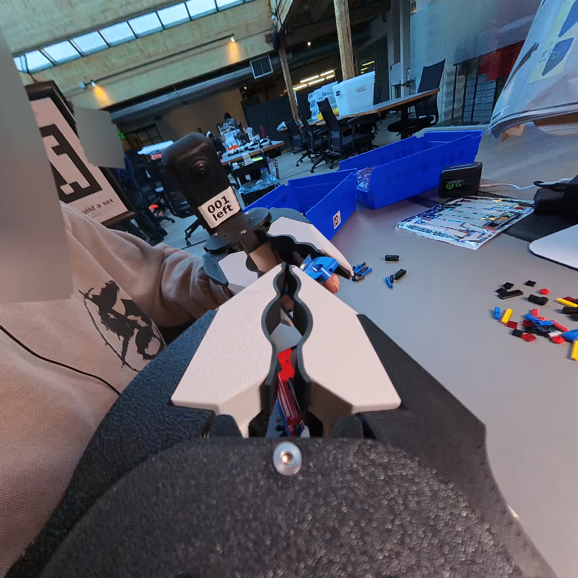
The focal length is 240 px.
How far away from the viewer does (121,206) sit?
67.4cm

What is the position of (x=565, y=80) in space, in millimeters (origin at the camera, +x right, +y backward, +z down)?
(297, -261, -224)

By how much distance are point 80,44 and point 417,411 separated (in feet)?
25.630

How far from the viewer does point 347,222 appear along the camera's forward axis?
612 millimetres

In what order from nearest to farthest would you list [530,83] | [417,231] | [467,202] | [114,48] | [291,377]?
1. [291,377]
2. [530,83]
3. [417,231]
4. [467,202]
5. [114,48]

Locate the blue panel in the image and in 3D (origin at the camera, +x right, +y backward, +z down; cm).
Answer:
(319, 269), at (1.9, -15.4, -1.3)

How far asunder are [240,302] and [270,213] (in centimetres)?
16.4

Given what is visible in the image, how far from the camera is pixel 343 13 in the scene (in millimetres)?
4074

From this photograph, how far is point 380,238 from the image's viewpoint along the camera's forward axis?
1.644ft

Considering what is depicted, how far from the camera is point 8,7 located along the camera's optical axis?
3.332 metres

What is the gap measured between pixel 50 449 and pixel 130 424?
0.653 ft

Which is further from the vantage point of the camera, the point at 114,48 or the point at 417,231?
the point at 114,48

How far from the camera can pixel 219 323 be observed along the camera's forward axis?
0.090 m

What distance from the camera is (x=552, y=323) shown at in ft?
0.815

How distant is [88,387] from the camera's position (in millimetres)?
226

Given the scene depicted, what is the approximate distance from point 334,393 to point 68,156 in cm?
82.0

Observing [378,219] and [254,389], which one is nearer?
[254,389]

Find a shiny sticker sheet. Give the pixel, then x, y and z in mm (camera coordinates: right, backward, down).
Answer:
(463, 222), at (322, -449, -123)

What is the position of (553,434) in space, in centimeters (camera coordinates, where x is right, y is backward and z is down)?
(20.1, -18.4, 11.0)
